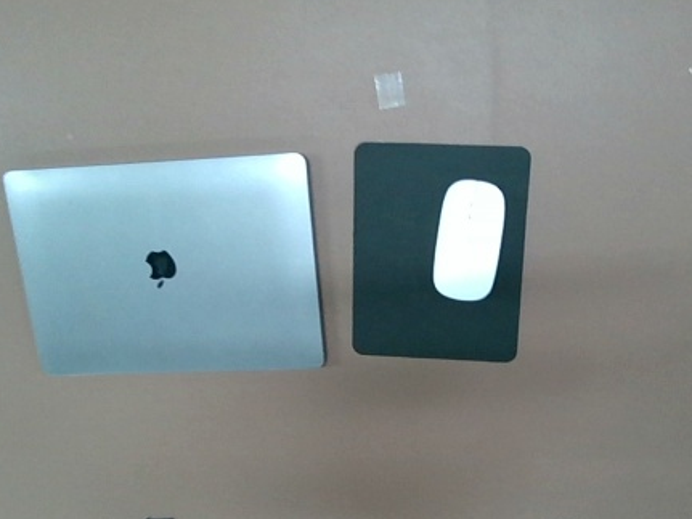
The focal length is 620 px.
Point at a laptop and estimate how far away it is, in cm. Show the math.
Position in the image: (174, 265)
Edges: (22, 278), (316, 259)
Apparent size = √((316 − 22)² + (278 − 259)²) = 295 px
True size ≈ 30.8 cm
Depth = focal length × true size / apparent size = 620 × 30.8 / 295 = 64.7 cm
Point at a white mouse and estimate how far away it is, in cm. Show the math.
Position in the image: (469, 233)
Edges: (462, 299), (476, 181)
Apparent size = √((476 − 462)² + (299 − 181)²) = 119 px
True size ≈ 11.4 cm
Depth = focal length × true size / apparent size = 620 × 11.4 / 119 = 59.4 cm
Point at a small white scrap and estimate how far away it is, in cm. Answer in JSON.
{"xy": [387, 84], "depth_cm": 56.9}
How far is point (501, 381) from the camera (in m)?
0.628
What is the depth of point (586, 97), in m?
0.557
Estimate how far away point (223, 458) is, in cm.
67.5
